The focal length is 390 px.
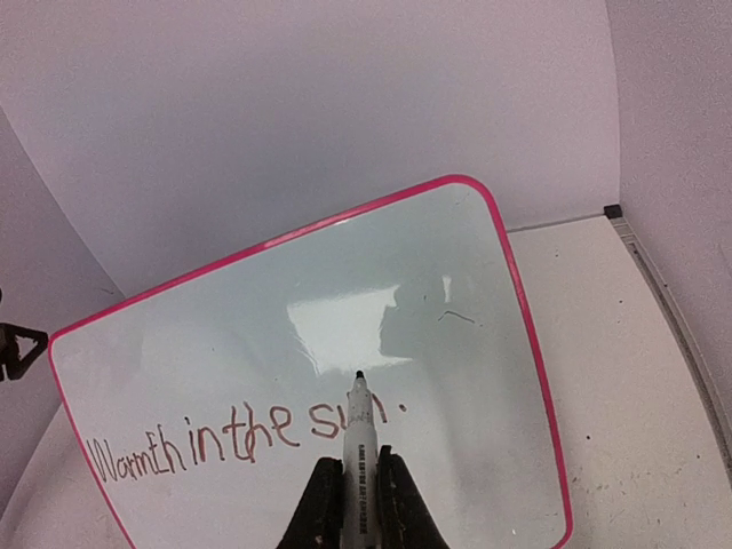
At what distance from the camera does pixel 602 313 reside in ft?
1.400

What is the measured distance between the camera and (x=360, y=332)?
25.8cm

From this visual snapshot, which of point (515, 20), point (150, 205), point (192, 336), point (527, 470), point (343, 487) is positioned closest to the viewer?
point (343, 487)

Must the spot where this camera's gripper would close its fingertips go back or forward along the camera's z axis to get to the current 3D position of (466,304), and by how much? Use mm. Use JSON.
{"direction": "forward", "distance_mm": 152}

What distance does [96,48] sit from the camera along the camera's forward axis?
0.526m

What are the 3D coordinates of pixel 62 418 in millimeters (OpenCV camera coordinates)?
(-638, 304, 657)

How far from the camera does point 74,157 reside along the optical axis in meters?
0.680

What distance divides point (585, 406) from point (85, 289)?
3.563 feet

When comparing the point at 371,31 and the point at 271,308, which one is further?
the point at 371,31

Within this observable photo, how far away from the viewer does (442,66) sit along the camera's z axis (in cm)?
50.0

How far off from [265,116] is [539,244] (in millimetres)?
477

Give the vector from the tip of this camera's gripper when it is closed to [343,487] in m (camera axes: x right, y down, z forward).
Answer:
(-0.005, -0.004, -0.013)

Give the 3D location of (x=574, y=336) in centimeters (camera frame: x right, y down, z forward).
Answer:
(26.0, 7.0, 42.0)

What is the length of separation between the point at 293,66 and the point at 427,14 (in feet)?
0.695

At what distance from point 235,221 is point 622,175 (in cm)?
69.0

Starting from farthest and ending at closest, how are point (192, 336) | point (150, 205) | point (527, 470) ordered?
point (150, 205), point (192, 336), point (527, 470)

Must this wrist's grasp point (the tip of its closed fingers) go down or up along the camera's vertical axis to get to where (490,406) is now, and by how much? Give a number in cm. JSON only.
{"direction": "down", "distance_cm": 3.4}

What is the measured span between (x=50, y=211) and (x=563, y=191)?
114.0 cm

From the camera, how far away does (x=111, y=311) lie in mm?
294

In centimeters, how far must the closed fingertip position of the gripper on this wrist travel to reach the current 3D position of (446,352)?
16.4

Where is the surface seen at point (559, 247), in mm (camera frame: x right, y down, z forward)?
(308, -46, 545)

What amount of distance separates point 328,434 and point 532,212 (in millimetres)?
520

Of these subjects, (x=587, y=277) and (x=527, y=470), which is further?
(x=587, y=277)

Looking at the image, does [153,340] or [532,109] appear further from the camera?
[532,109]

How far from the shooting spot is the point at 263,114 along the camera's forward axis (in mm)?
587

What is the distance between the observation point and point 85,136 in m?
0.647

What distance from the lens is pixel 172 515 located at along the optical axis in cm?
28.8
